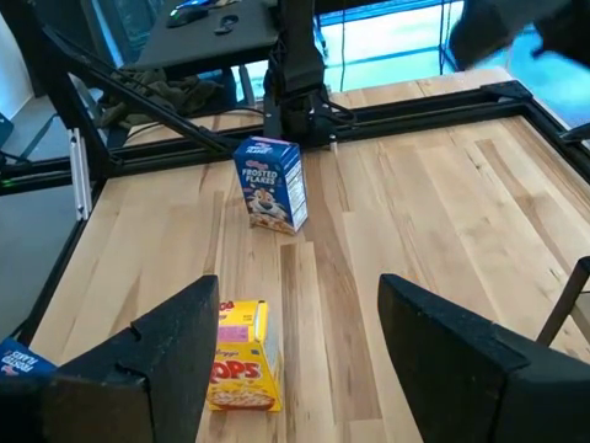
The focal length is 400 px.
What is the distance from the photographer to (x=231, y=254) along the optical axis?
53.8 centimetres

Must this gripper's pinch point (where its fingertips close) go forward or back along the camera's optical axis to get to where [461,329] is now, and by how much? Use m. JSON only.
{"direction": "back", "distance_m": 0.036}

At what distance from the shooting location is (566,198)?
53.1cm

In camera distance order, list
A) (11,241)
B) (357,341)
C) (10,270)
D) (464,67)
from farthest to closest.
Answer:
(11,241)
(10,270)
(357,341)
(464,67)

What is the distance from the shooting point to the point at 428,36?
3041 mm

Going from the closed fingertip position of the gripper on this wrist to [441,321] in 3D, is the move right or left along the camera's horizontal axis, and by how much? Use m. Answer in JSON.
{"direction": "right", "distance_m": 0.025}

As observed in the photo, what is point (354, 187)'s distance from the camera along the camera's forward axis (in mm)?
605

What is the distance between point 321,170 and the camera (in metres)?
0.647

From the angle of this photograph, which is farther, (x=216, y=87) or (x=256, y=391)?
(x=216, y=87)

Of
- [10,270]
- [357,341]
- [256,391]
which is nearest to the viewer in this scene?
[256,391]

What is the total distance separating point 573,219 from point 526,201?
0.179ft

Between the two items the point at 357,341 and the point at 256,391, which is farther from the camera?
the point at 357,341

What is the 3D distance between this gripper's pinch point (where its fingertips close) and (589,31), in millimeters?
163

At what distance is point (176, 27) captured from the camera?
3.657ft

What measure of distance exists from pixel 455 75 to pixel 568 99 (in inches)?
75.69

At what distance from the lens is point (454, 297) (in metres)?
0.447

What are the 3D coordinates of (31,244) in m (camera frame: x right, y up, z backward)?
(-1.402, -0.121, -2.010)

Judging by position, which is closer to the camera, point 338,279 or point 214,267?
point 338,279

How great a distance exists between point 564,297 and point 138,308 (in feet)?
1.436

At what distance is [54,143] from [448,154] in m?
3.111

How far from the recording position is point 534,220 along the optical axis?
20.13 inches

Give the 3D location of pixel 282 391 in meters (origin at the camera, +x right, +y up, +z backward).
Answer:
(-0.013, -0.166, -0.387)

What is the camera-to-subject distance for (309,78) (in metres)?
0.615

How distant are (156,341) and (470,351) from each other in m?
0.052

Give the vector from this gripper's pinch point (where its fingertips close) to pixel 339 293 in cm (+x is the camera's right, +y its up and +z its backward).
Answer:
(4.9, -6.5, -36.0)

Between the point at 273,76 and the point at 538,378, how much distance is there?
612 mm

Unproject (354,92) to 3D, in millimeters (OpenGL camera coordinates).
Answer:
(118, 258, -812)
